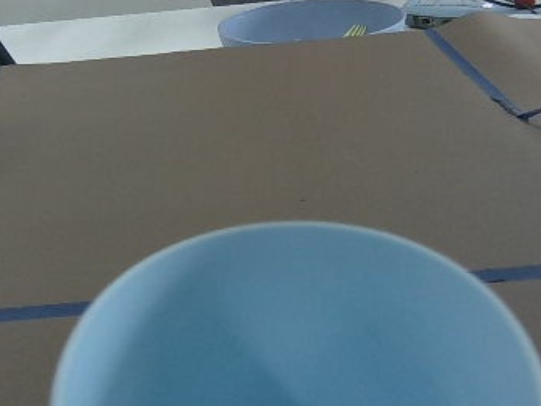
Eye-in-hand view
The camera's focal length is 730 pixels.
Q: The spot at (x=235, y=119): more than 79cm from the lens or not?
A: no
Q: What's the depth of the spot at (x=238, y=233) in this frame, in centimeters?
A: around 17.4cm
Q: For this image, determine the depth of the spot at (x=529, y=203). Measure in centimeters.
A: around 36.4cm
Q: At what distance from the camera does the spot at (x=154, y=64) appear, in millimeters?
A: around 633mm
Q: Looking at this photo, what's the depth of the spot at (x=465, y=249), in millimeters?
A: around 332mm
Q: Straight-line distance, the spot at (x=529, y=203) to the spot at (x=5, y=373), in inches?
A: around 10.0in
